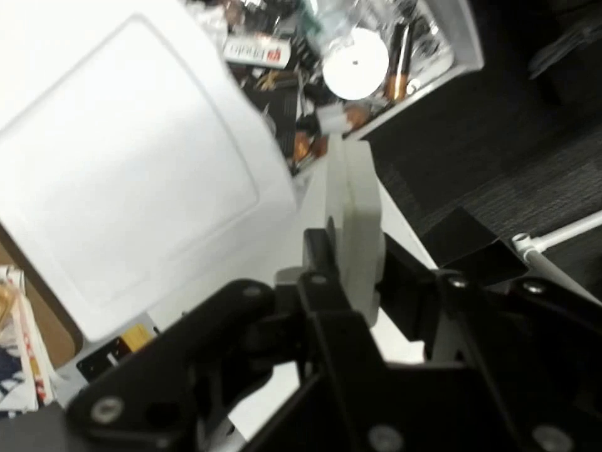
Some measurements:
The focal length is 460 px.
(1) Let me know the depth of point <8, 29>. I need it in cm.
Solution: 45.5 cm
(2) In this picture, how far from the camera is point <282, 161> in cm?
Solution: 30.5 cm
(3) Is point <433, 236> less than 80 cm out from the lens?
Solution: no
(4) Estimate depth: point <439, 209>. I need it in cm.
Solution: 127.1 cm
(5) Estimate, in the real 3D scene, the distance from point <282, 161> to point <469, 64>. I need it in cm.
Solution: 13.2 cm
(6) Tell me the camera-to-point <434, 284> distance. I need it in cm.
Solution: 12.8 cm
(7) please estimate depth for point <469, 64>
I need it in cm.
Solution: 29.9 cm
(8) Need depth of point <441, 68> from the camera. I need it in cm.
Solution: 32.9 cm
